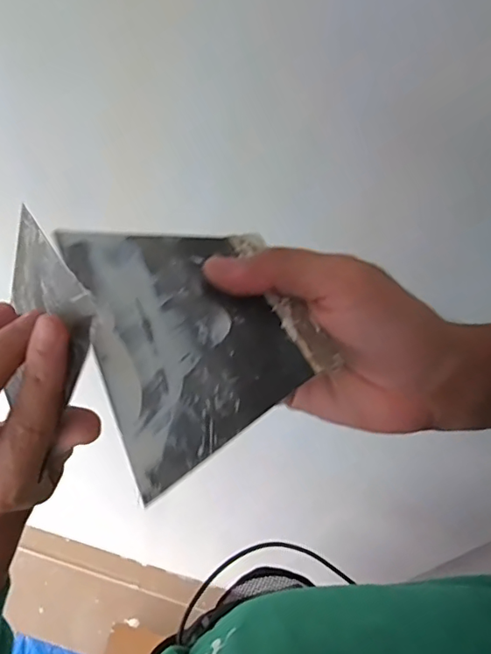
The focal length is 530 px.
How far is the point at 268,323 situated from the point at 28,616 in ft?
5.53

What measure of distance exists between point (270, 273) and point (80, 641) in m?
1.73

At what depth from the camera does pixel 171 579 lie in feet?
5.57

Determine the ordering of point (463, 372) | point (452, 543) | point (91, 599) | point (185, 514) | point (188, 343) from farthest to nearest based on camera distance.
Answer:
point (91, 599) > point (185, 514) > point (452, 543) > point (463, 372) > point (188, 343)

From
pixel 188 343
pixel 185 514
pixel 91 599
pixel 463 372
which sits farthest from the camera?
pixel 91 599

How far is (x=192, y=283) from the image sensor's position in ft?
0.81

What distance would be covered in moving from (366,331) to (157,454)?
0.340 ft

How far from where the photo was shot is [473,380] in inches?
10.08

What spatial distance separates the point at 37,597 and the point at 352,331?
1.69 metres

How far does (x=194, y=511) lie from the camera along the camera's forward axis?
4.217ft

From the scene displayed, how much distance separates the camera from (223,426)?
20.4 centimetres

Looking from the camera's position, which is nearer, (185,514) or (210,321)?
(210,321)

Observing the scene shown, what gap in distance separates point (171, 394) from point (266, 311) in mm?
63

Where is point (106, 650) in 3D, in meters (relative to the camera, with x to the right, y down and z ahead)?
(-0.410, 0.949, 1.504)

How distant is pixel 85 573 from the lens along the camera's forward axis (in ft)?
5.30

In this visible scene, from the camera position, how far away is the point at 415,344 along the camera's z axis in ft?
0.78

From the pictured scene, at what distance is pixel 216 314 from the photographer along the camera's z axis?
0.24 meters

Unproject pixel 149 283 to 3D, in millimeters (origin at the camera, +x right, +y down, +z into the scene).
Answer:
(-46, -20, 243)

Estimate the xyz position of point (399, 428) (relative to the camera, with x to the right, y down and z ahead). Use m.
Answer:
(0.074, 0.050, 0.266)

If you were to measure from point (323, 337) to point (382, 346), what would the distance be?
0.082ft

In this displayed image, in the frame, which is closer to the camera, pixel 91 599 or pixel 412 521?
pixel 412 521

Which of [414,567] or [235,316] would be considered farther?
[414,567]

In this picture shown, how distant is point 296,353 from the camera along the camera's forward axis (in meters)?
0.23
